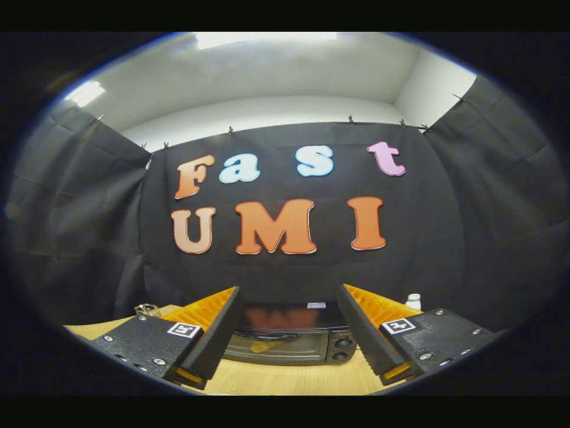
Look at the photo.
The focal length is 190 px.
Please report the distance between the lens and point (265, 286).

approximately 88.0 centimetres

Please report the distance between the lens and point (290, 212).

approximately 93.3 centimetres

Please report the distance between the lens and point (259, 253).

approximately 91.9 centimetres

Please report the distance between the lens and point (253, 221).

approximately 95.3 centimetres

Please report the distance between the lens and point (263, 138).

approximately 107.0 centimetres

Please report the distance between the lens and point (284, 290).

approximately 86.2 centimetres

